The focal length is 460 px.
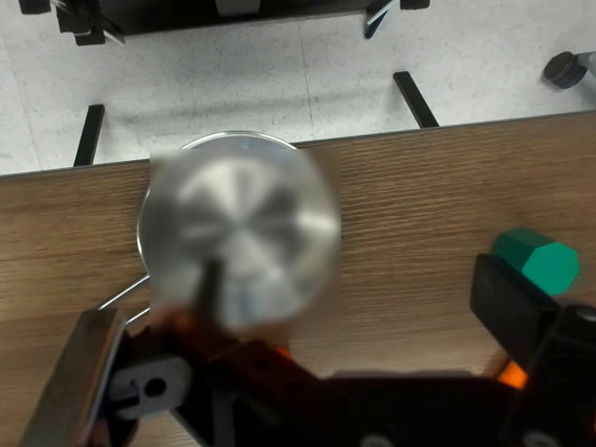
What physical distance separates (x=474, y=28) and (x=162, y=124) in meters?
0.724

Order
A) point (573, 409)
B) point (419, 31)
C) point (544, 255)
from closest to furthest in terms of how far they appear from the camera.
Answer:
point (573, 409)
point (544, 255)
point (419, 31)

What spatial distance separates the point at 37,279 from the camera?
33.2 cm

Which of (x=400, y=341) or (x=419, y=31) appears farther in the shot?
(x=419, y=31)

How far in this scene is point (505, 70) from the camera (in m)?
1.059

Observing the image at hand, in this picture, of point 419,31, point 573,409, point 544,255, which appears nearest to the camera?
point 573,409

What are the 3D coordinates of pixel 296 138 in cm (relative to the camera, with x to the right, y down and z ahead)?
(-0.5, -19.7, 105.0)

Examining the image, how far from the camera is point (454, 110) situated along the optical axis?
3.503ft

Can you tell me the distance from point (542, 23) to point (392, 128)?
39.2cm

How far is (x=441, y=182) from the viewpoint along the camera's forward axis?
349mm

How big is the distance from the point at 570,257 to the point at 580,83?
942mm

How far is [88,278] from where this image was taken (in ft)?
1.102

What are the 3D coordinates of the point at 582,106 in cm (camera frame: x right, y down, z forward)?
(64.5, -26.6, 107.8)

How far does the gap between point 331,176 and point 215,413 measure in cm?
25.6

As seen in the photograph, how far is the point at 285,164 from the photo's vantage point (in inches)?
13.01

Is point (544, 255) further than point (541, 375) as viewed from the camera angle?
Yes

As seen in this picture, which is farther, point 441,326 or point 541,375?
point 441,326

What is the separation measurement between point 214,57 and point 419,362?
82.4cm

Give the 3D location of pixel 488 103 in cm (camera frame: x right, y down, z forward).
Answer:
(43.5, -27.4, 107.2)

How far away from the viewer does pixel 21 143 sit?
1008 mm

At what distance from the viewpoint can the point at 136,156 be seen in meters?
1.035

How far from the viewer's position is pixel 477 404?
0.091 metres

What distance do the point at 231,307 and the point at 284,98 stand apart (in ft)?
2.493
